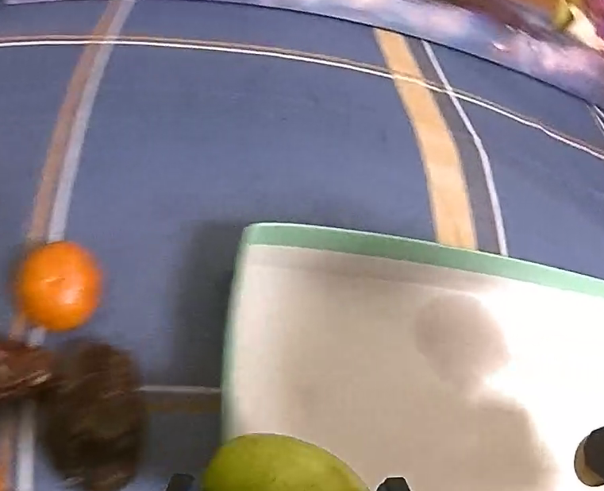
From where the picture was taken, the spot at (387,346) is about 0.213 meters away.
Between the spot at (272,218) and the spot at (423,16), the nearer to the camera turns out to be the spot at (272,218).
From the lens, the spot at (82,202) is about 0.215 meters away.
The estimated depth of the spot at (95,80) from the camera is 0.260 meters.
